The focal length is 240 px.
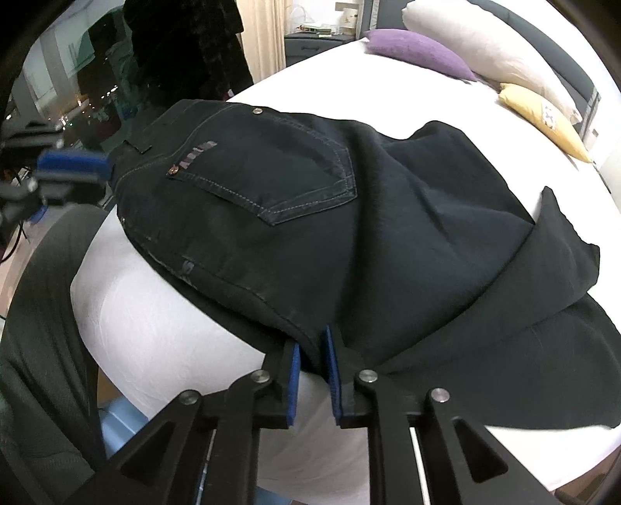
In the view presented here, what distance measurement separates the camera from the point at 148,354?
0.416 feet

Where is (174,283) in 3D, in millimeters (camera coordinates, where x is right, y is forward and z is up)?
(-87, 134, -9)

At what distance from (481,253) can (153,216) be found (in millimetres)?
231

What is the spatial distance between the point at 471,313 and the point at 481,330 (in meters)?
0.014

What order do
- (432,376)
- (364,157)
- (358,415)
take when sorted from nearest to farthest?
(358,415)
(432,376)
(364,157)

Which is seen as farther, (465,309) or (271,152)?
(271,152)

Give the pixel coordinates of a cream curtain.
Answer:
[264,35]

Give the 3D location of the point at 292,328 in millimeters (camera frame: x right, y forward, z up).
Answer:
(-9, 111, -28)

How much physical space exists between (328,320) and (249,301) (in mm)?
42

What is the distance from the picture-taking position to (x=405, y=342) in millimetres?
112

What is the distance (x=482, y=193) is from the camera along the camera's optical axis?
0.151 meters

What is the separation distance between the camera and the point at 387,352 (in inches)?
4.37

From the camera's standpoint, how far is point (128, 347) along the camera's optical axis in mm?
127

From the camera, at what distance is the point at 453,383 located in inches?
4.34

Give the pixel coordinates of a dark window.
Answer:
(73, 74)

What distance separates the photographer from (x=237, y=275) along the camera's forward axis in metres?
0.127

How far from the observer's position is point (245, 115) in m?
0.190

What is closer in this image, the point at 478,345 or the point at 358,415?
the point at 358,415

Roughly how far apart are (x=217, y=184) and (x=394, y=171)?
12.5cm
